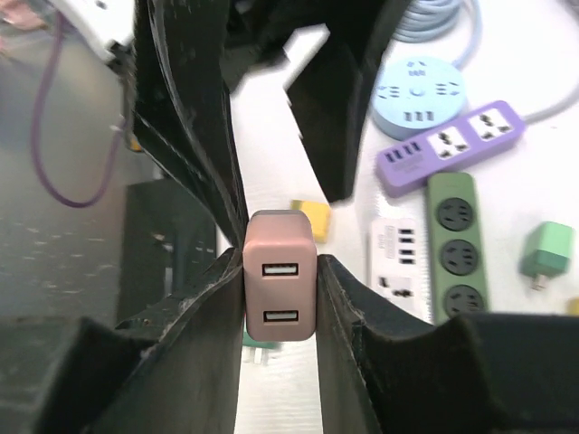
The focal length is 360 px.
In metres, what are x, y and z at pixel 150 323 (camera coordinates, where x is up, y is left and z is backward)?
(-0.022, 0.028, -0.071)

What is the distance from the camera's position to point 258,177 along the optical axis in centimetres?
45.5

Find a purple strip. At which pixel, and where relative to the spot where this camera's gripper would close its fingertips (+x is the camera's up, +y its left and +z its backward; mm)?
(452, 145), offset (94, -183, -235)

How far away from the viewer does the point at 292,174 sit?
44.7 centimetres

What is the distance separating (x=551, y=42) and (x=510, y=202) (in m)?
0.228

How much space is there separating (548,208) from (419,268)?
15.7 cm

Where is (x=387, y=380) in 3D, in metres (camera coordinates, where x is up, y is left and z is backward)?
(-0.025, -0.015, -0.052)

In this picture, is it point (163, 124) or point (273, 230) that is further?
point (163, 124)

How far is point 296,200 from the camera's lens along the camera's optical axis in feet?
1.336

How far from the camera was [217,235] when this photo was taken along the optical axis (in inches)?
17.25

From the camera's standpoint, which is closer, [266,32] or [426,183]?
[266,32]

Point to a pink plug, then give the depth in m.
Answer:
(280,289), 0.124 m

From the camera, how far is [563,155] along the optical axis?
38.5 centimetres

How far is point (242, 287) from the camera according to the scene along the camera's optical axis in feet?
0.428

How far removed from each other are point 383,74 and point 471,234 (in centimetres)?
22.3

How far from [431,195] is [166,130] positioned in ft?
0.980

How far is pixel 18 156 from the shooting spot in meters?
0.563

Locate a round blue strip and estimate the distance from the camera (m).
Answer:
[416,90], 0.420 m

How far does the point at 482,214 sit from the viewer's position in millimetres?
380

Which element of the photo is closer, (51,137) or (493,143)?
(493,143)
